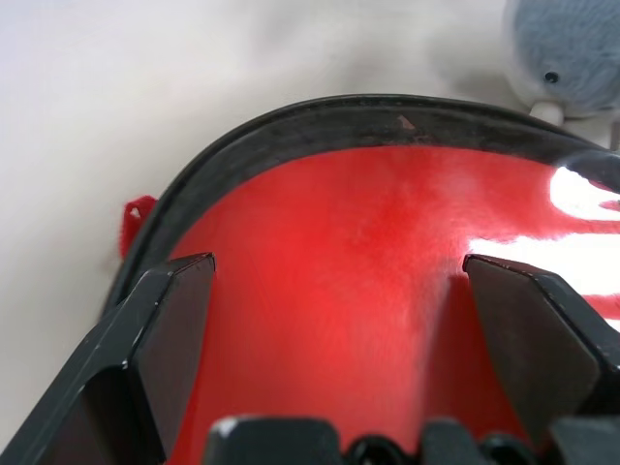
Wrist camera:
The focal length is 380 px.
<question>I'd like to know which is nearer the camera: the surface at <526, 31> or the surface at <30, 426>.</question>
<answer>The surface at <30, 426>.</answer>
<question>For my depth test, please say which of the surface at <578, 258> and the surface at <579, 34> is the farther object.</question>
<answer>The surface at <579, 34>.</answer>
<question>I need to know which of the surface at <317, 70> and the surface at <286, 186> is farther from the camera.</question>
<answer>The surface at <317, 70>.</answer>
